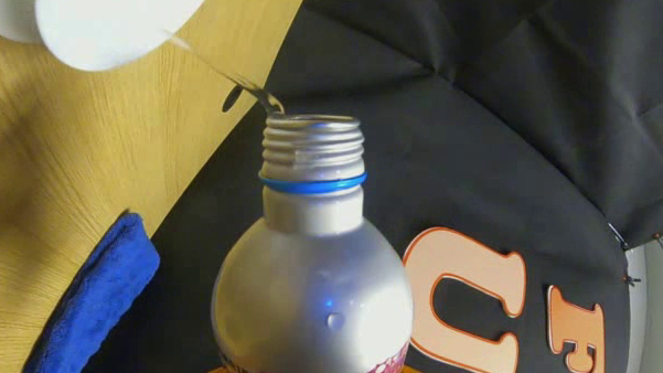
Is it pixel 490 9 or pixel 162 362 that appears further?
pixel 490 9

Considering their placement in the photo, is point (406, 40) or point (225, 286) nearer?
point (225, 286)

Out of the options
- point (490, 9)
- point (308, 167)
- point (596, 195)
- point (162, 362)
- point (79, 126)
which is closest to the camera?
point (308, 167)

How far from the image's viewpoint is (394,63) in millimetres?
672

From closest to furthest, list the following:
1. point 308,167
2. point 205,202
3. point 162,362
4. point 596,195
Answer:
point 308,167
point 162,362
point 205,202
point 596,195

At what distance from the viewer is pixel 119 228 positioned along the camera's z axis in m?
0.260

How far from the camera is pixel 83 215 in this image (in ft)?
0.684

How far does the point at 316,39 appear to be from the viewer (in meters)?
0.670

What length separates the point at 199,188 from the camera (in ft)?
1.472

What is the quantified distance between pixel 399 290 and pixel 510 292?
0.528m

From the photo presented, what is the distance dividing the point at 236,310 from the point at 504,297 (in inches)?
21.33

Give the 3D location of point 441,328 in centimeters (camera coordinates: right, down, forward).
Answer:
(15.6, 21.7, 43.2)

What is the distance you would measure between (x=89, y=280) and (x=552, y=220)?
0.773 meters

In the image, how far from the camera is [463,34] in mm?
617

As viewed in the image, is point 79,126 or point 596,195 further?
point 596,195

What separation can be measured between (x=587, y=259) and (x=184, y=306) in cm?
81.7

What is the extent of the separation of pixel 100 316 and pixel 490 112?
30.30 inches

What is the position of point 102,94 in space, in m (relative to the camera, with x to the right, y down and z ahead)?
(-0.138, -0.067, 0.175)

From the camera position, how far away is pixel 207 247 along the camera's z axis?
0.408m

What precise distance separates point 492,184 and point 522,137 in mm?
180

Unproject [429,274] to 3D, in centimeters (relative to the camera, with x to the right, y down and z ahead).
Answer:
(14.0, 13.8, 47.0)

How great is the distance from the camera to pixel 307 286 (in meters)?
0.080

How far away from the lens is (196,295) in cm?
37.2
